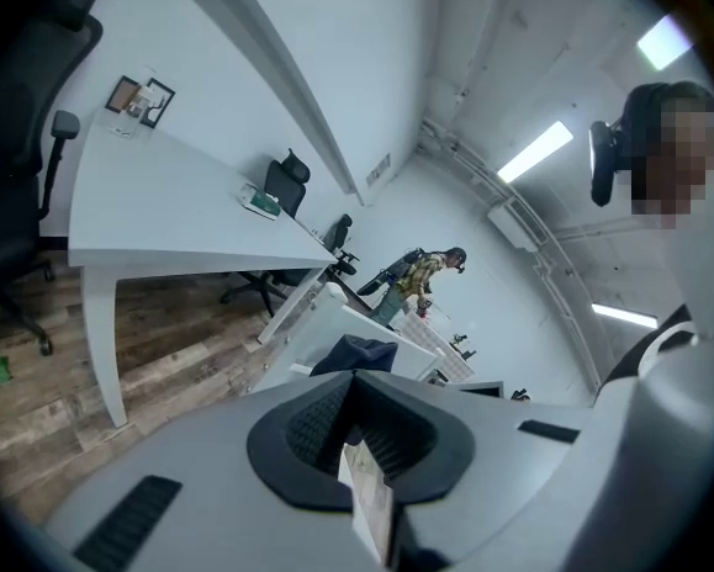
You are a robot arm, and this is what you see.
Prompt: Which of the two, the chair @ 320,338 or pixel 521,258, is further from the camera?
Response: Pixel 521,258

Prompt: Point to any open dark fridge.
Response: No open dark fridge in view

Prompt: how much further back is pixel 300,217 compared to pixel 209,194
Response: 5.5 feet

